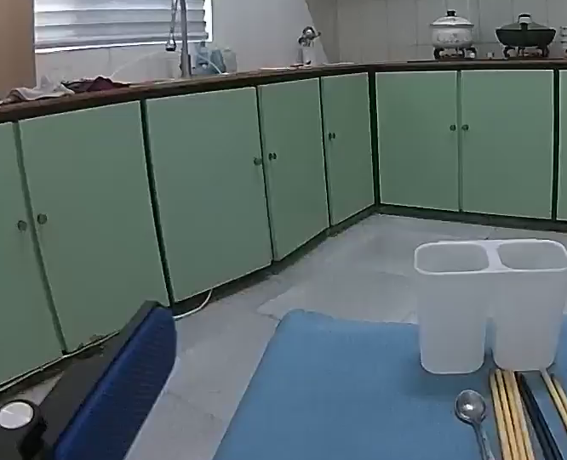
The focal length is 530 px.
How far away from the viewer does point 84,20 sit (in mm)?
1897

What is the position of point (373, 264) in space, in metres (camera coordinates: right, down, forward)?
(0.364, 0.145, 2.114)

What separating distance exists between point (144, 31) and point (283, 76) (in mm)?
680

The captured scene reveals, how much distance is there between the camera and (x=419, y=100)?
7.941ft

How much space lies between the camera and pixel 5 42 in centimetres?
136.8

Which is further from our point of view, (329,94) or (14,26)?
(329,94)

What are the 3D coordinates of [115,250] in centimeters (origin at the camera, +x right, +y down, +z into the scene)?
(-52.7, 7.5, 157.3)

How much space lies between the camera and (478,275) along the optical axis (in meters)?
0.454

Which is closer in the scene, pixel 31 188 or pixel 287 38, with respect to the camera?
pixel 31 188

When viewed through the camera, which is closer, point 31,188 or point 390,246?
point 31,188

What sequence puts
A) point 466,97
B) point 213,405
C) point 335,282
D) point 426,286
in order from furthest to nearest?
1. point 466,97
2. point 335,282
3. point 213,405
4. point 426,286

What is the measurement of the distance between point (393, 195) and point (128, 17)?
1587 millimetres

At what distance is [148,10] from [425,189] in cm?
159.5

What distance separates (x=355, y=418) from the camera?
18.56 inches

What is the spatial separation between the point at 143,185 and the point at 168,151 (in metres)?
0.144

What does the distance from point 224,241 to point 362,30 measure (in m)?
1.879

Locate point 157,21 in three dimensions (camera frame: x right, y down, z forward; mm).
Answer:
(-594, -904, 2166)

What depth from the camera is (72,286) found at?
146.9 cm

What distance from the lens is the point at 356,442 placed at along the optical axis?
44.1 cm

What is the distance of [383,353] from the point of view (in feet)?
1.881

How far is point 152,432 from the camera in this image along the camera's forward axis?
1224 millimetres

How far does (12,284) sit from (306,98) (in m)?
1.408

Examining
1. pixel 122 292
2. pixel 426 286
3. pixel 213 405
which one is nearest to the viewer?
pixel 426 286
